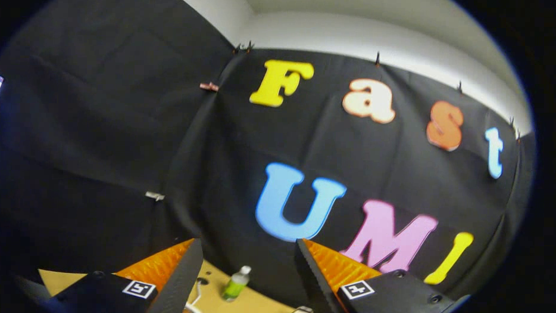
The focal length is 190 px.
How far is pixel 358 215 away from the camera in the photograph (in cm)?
65.3

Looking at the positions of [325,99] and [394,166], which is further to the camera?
[325,99]

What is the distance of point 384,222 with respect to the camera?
0.611m

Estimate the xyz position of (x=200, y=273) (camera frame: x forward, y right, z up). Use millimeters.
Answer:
(637, -310, -573)

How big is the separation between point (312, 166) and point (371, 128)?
308 mm

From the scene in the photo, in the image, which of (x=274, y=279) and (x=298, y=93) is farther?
(x=298, y=93)

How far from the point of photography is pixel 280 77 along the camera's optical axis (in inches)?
38.02

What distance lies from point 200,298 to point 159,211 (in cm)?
59.0

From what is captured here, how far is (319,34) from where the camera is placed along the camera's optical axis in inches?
41.53

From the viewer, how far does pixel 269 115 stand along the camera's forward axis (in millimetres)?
910

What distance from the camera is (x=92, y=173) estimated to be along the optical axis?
0.514 meters

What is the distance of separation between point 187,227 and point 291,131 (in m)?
0.734

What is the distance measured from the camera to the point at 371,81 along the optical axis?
79.7 cm

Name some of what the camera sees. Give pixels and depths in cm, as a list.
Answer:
- small green bottle [236,284]: 50.1 cm

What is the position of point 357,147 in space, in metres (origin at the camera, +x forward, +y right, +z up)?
(0.734, 0.318, 0.042)

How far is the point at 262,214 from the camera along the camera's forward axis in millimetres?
767

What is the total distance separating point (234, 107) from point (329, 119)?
503 mm

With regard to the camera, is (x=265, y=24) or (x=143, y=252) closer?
(x=143, y=252)
